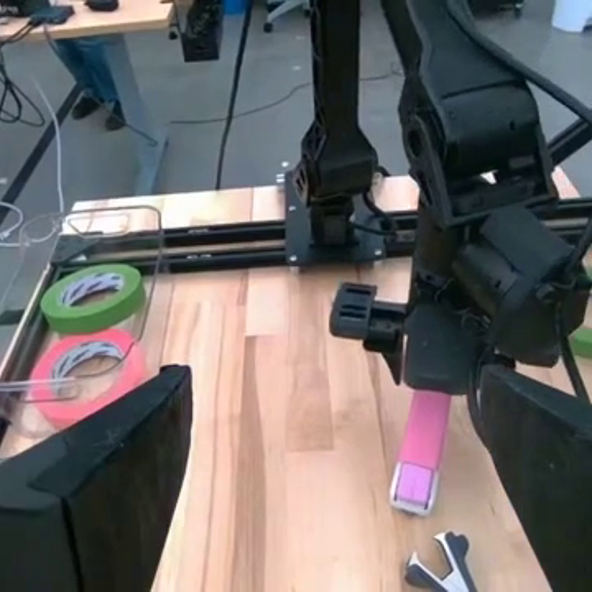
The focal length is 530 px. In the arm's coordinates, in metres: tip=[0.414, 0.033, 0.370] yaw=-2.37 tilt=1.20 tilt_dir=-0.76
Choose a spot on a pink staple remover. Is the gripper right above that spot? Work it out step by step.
Pink staple remover: pixel (415, 479)
Spot straight below the gripper: below the picture
Error right in the picture ≈ 0.059 m
Error up in the picture ≈ 0.163 m
Picture right, in the arm's axes = (cos(yaw), sin(yaw)) = (cos(-2.37), sin(-2.37)) = (-0.717, -0.697)
Picture up, in the arm's axes = (-sin(yaw), cos(yaw)) = (0.697, -0.717)
Move = error right * picture right + error up * picture up = 0.059 * (-0.717, -0.697) + 0.163 * (0.697, -0.717) = (0.071, -0.158) m
Target = tip + move = (0.414, 0.033) + (0.071, -0.158) = (0.485, -0.125) m
Length of the move = sqrt(0.071^2 + (-0.158)^2) = 0.173 m
Lined up (within 0.02 m)? 0.173 >= 0.02, so no
